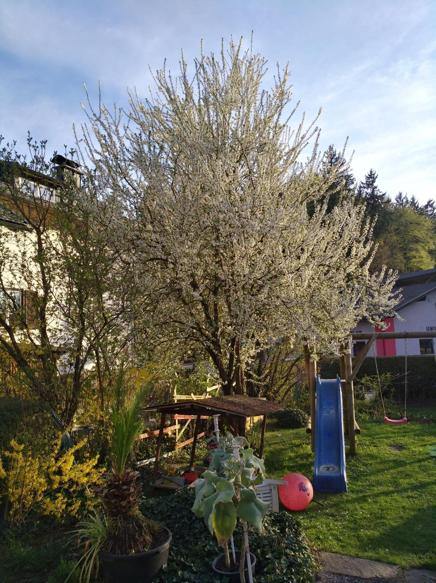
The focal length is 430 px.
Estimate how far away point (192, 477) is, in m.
6.176
